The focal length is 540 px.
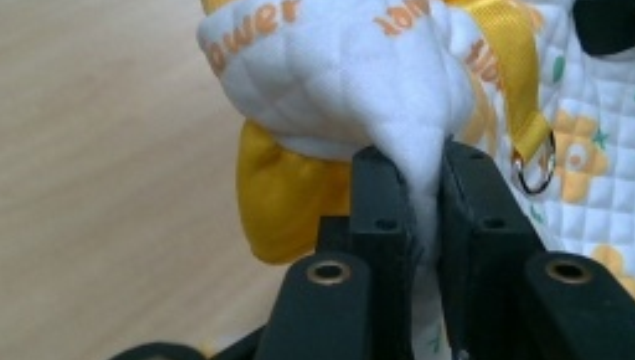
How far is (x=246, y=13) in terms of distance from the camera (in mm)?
98

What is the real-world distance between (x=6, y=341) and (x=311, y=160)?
7.63 inches

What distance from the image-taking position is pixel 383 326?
0.072 metres

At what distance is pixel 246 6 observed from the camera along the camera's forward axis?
9.9 centimetres

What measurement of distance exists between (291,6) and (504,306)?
62 mm

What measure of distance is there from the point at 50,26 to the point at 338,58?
1.089 feet

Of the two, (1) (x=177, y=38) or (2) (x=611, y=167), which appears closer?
(2) (x=611, y=167)

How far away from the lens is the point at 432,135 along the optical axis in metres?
0.090

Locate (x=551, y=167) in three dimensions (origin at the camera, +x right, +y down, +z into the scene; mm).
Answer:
(77, -4, 170)

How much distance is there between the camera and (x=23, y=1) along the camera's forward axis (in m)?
0.377

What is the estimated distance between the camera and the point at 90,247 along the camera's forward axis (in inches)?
10.48

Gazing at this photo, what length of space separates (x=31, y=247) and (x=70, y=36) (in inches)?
6.19

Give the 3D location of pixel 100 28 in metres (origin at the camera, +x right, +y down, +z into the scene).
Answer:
(-0.143, -0.101, 0.363)

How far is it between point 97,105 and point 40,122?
31mm

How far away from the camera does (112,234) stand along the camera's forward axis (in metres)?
0.270

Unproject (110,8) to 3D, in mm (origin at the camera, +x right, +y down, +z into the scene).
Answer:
(-142, -118, 376)

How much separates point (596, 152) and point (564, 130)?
1.5 cm

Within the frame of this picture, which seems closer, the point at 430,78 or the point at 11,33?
the point at 430,78

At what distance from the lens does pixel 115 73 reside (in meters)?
0.338

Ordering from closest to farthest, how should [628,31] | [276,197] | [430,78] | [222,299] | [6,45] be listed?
1. [430,78]
2. [276,197]
3. [628,31]
4. [222,299]
5. [6,45]

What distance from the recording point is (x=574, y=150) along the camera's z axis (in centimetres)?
17.3

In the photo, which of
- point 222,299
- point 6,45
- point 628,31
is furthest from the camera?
point 6,45

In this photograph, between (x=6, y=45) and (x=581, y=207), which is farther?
(x=6, y=45)
